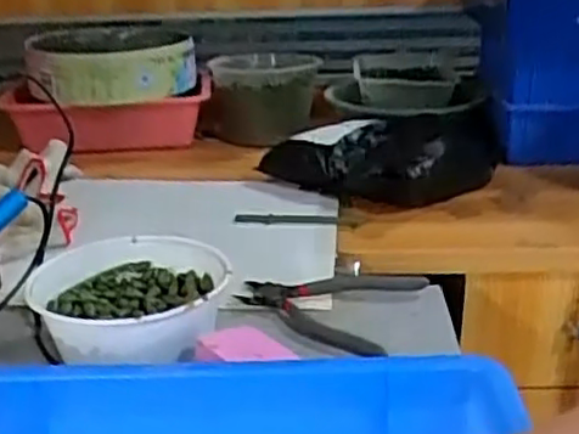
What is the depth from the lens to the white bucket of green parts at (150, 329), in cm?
68.9
